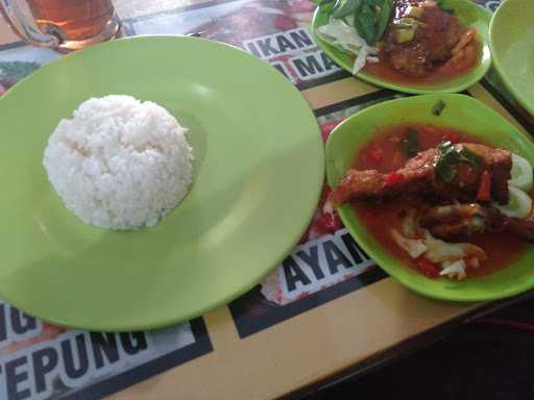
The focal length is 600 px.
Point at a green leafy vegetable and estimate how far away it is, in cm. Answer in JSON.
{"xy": [453, 159], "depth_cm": 41.6}
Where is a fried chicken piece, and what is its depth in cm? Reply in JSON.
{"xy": [430, 180], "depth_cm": 41.8}
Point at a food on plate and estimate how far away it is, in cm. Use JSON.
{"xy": [119, 163], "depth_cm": 41.9}
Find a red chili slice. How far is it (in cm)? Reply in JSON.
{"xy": [485, 188], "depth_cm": 41.2}
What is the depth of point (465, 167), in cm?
41.4
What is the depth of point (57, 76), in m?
0.471
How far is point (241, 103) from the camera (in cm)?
47.1
